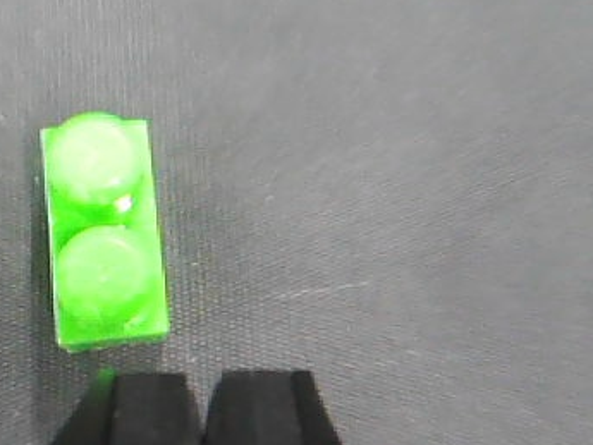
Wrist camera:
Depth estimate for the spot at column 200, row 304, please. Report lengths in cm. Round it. 27
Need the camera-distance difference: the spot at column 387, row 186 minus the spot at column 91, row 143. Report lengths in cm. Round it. 6
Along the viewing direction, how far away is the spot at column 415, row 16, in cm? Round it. 31
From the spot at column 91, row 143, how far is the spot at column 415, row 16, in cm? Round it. 14
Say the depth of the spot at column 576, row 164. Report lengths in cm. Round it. 31
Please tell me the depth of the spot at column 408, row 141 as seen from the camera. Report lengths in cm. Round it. 30
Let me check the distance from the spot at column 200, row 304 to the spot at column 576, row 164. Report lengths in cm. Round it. 14
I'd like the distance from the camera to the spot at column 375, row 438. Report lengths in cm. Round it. 27
